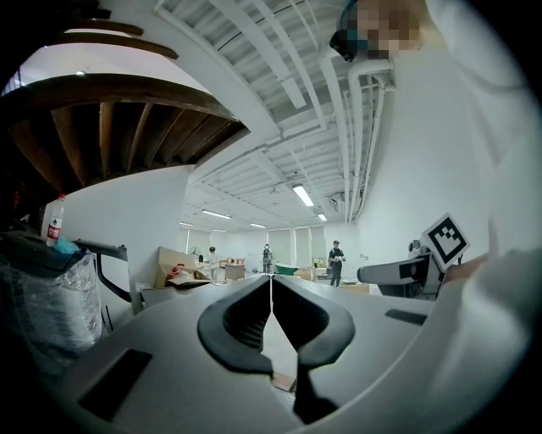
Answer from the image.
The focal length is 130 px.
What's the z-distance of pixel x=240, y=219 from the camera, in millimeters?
5258 millimeters
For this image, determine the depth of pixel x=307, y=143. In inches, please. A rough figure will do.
66 inches
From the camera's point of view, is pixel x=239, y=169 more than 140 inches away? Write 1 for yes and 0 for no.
0
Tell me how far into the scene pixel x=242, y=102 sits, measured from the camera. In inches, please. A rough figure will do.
35 inches
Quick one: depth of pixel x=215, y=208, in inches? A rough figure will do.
169 inches
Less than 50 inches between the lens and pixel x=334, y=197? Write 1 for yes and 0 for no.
0
